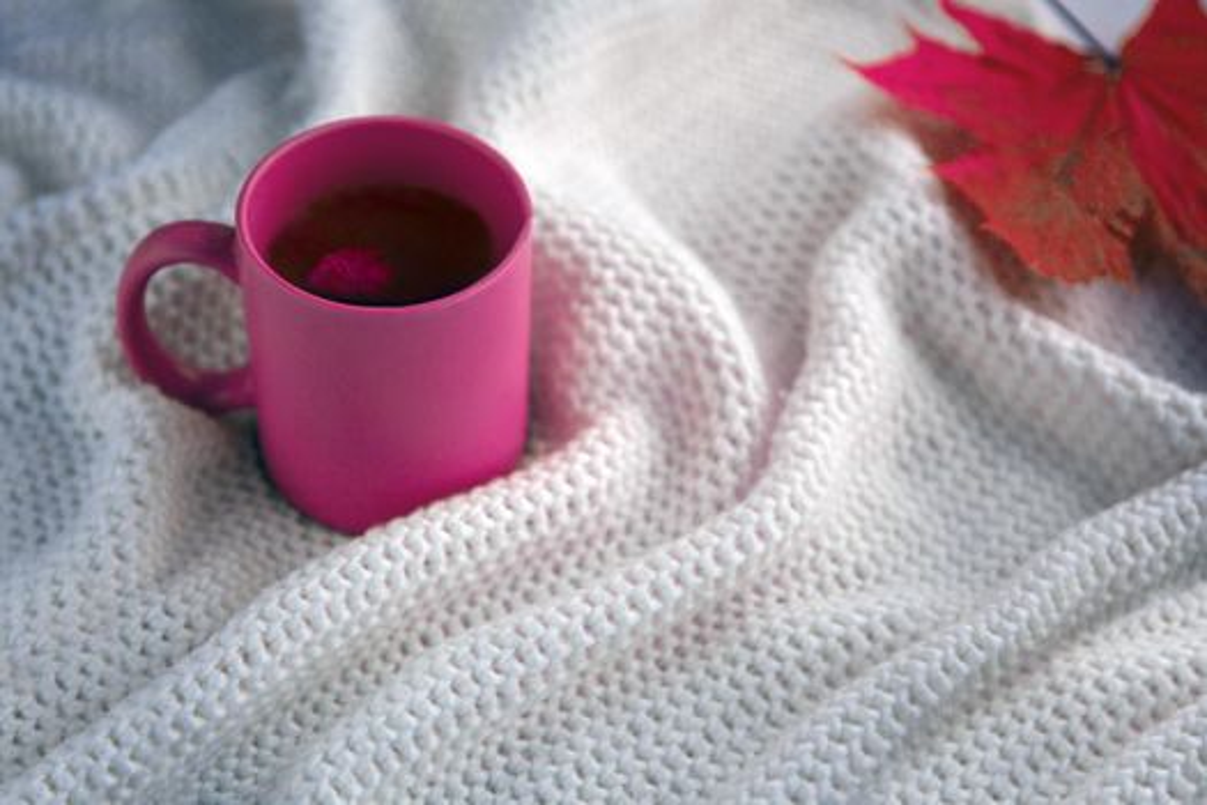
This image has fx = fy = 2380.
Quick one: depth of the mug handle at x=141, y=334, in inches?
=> 27.4 inches
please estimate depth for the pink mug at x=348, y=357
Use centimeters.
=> 64.3 centimeters
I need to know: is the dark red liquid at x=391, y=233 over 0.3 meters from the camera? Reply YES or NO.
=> YES
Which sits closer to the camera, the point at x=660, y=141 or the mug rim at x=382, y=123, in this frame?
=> The mug rim at x=382, y=123
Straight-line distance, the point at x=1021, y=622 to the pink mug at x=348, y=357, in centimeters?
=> 20.3 centimeters
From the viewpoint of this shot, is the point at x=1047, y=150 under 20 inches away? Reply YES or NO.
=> NO
